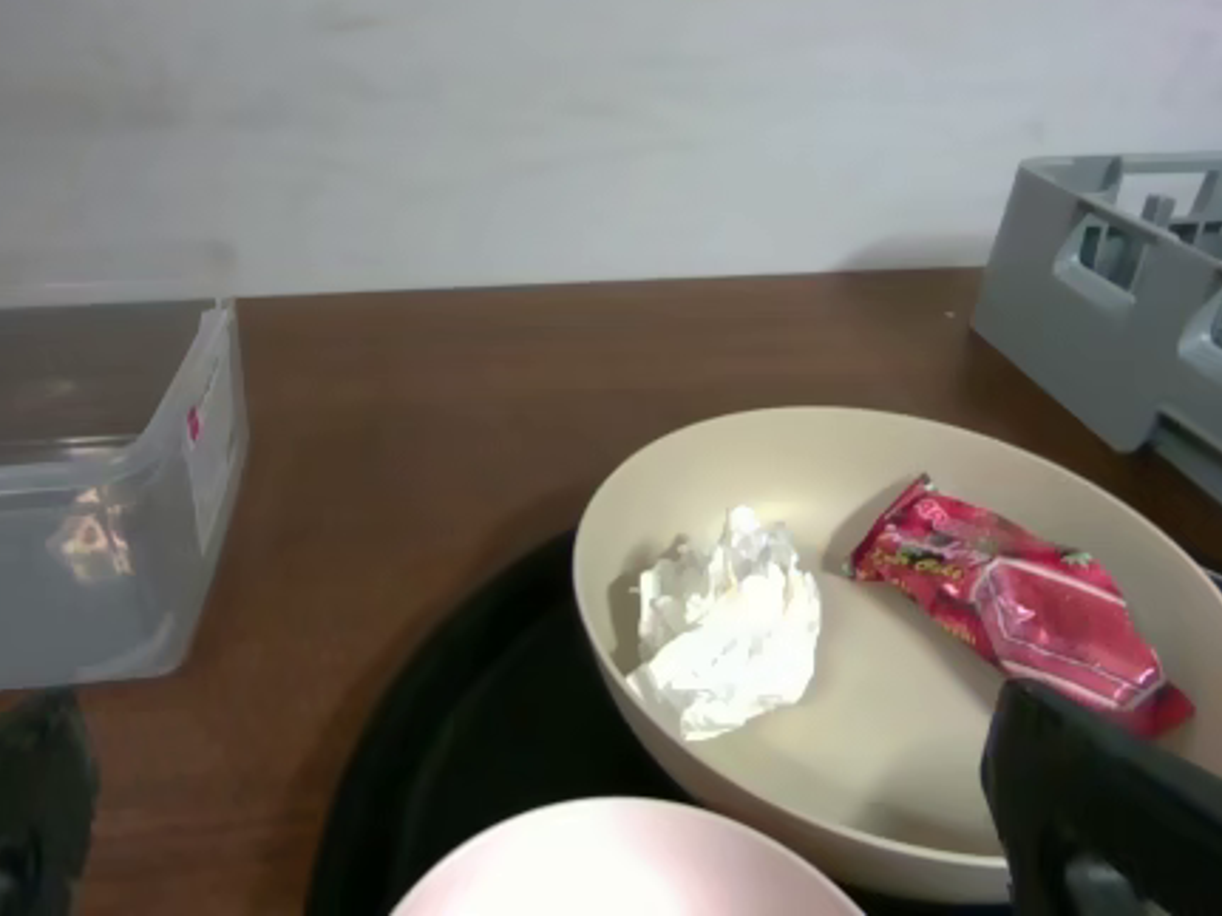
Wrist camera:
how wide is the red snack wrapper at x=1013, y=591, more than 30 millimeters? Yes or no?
Yes
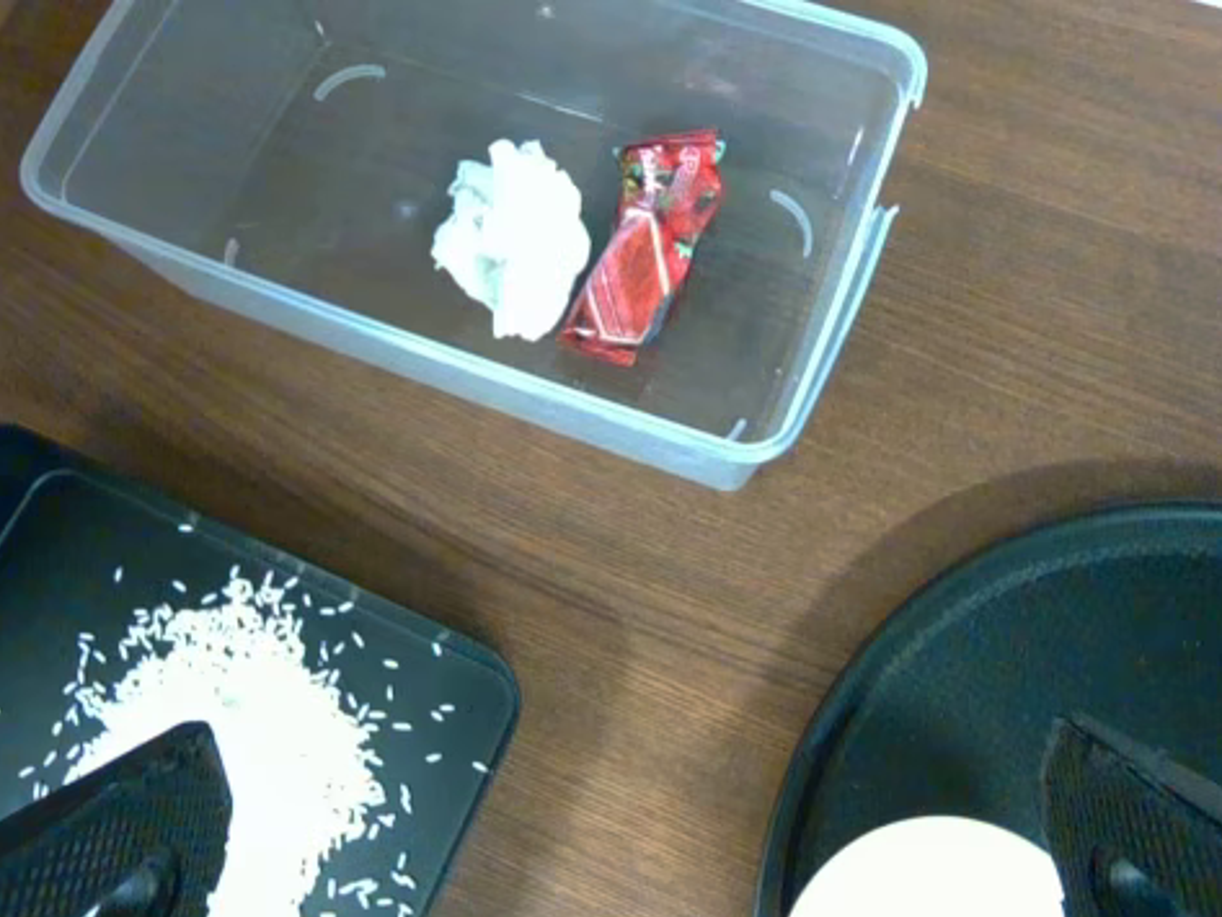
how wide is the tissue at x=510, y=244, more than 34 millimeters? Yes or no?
Yes
